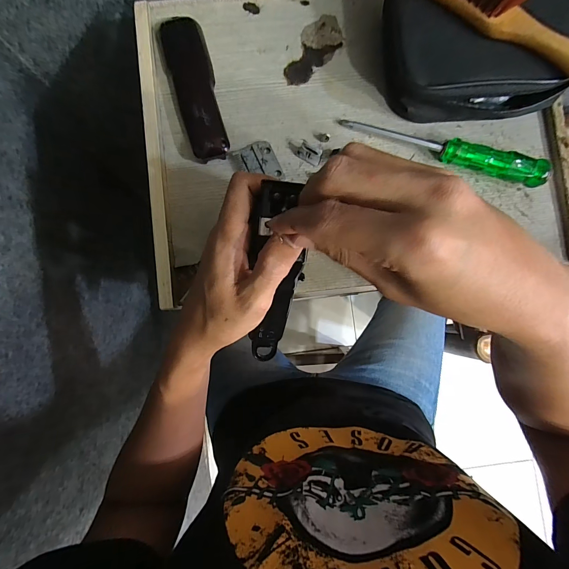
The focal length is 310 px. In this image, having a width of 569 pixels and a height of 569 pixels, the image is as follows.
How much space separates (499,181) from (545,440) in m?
0.26

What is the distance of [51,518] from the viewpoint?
1.305ft

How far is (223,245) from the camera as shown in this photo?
215mm

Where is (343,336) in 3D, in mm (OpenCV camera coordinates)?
(214, 188, 1139)

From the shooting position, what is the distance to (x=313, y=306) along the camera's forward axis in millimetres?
1166

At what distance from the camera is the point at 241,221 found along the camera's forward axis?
217 millimetres

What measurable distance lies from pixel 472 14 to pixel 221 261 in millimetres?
275

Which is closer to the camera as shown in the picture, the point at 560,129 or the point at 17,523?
the point at 560,129

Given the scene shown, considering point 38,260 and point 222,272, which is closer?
point 222,272

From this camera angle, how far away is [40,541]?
0.38 m

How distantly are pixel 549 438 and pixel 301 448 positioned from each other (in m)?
0.25

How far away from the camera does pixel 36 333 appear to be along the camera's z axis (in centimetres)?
41.8

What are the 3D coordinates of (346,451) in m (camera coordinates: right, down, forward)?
(0.074, 0.200, 0.373)

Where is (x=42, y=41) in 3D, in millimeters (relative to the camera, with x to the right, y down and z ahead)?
(-284, -285, 367)

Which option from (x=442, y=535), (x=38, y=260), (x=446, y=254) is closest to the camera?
(x=446, y=254)

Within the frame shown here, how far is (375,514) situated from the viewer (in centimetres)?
26.8

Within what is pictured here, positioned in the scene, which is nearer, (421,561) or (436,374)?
(421,561)

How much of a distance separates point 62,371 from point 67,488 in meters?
0.16

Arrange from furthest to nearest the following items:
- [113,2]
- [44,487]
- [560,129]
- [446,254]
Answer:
[44,487] → [113,2] → [560,129] → [446,254]

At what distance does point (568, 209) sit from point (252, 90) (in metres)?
0.32

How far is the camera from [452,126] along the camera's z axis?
0.30 metres

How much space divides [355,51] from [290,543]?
17.06 inches

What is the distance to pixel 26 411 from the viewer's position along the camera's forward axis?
0.38m
